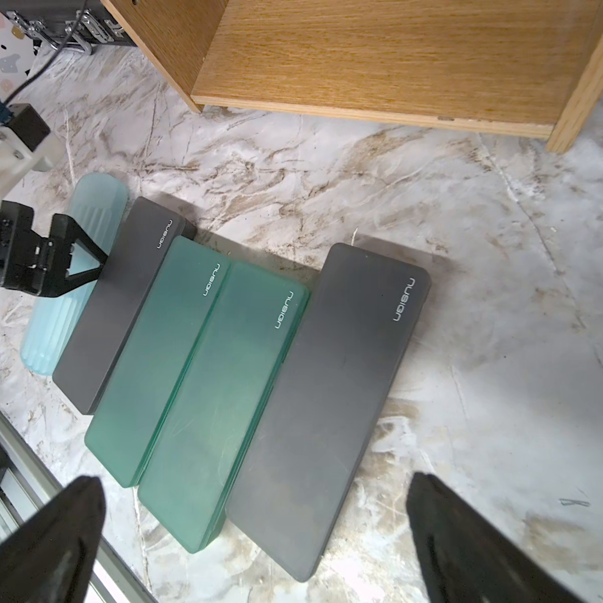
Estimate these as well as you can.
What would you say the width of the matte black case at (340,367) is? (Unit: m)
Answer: Around 0.067 m, I'd say.
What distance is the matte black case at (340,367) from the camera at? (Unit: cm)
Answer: Roughly 21.9 cm.
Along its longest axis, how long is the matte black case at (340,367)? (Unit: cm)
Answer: 19.3 cm.
